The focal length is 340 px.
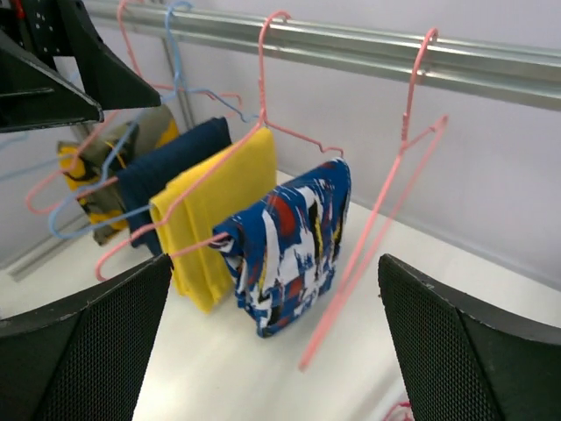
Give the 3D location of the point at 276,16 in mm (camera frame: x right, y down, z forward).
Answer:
(-4, -187, 323)

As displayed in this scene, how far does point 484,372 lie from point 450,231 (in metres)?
0.774

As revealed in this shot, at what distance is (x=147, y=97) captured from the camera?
325 millimetres

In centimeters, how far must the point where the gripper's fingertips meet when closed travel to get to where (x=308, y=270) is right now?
39.8

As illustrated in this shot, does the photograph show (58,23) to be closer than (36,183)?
Yes

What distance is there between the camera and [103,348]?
0.093m

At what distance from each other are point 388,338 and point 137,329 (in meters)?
0.584

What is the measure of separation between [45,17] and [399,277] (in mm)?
350

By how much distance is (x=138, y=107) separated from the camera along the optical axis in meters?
0.330

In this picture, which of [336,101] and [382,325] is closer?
[382,325]

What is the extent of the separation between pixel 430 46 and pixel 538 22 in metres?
0.359

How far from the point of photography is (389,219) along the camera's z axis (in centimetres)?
81.8

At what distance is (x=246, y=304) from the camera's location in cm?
52.2

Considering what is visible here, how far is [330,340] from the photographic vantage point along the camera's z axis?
2.025ft

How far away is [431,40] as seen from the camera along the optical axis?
0.255 m

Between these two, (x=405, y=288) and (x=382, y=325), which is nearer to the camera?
(x=405, y=288)

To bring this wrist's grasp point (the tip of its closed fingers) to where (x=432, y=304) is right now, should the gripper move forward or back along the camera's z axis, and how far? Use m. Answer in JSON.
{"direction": "back", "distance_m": 0.053}

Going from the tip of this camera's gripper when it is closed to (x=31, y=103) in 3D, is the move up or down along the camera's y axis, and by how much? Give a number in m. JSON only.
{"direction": "up", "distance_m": 0.097}

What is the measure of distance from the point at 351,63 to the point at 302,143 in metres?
0.608

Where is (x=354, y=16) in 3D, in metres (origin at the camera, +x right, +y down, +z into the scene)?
(0.136, -0.361, 0.624)

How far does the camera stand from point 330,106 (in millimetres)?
777

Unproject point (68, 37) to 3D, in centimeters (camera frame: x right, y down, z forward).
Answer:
(-19.3, -16.1, 31.0)

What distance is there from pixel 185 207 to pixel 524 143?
0.565 metres

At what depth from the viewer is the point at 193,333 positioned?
0.645m

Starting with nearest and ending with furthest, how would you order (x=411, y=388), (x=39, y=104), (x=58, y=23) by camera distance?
(x=411, y=388)
(x=39, y=104)
(x=58, y=23)

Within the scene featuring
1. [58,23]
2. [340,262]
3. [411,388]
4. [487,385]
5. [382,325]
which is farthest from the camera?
[340,262]

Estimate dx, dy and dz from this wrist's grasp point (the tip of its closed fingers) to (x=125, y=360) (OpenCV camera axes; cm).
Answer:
(-4.5, 2.6, -4.3)
